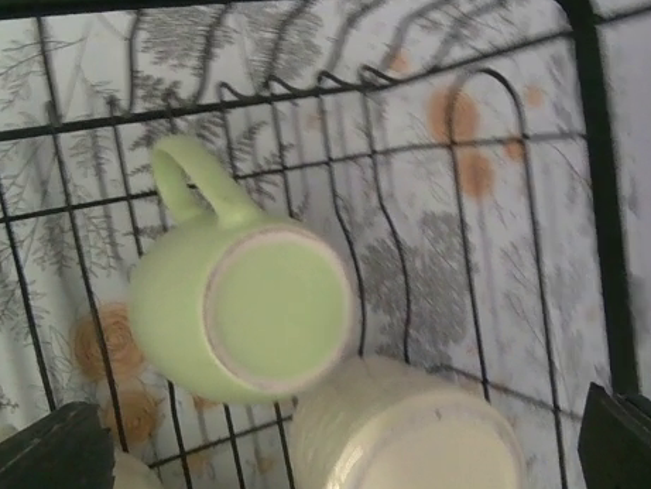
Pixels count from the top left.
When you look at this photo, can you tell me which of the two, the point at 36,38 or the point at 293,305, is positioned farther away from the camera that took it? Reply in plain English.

Looking at the point at 36,38 and the point at 293,305, the one further back is the point at 36,38.

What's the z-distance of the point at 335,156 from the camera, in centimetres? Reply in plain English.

From the lens, the point at 335,156 is about 35.3 cm away.

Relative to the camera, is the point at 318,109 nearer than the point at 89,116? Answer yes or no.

No

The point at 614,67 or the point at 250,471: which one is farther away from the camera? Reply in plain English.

Between the point at 614,67 and the point at 250,471, the more distant from the lens is the point at 614,67.

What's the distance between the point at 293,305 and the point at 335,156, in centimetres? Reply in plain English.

Measured in 3D, the distance from the point at 293,305 to the point at 335,156 is 16.0 cm.

